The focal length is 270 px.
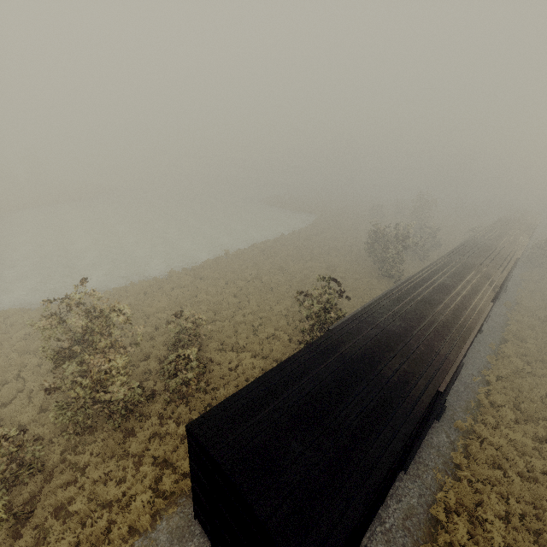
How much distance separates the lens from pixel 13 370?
1361 cm

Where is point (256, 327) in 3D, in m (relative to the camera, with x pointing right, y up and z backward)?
(-1.12, -3.64, -18.33)

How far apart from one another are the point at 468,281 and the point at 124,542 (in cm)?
1713

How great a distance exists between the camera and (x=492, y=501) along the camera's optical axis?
9461 millimetres

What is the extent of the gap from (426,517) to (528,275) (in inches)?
1263

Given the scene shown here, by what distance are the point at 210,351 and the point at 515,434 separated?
1474 cm

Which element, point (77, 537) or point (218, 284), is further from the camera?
point (218, 284)

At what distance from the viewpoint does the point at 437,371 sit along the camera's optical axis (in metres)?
7.90

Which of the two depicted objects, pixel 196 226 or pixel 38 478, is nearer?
pixel 38 478

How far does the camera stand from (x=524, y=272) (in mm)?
30922

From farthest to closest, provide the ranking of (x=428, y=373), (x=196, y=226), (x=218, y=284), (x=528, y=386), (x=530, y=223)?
1. (x=196, y=226)
2. (x=530, y=223)
3. (x=218, y=284)
4. (x=528, y=386)
5. (x=428, y=373)

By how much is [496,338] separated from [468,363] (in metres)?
4.63

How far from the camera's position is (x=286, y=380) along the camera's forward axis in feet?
23.3

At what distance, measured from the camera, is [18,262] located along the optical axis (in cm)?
2555

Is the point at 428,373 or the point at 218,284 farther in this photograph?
the point at 218,284

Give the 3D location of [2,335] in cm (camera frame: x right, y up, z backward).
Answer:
(-1510, -345, -1522)

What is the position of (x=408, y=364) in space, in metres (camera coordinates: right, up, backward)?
(3.94, -2.64, -7.95)

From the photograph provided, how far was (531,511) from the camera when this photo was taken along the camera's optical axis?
9.39 m

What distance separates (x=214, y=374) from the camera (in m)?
13.9

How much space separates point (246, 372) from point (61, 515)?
825cm

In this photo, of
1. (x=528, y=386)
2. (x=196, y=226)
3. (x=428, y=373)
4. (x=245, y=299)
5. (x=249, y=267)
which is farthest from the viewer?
(x=196, y=226)
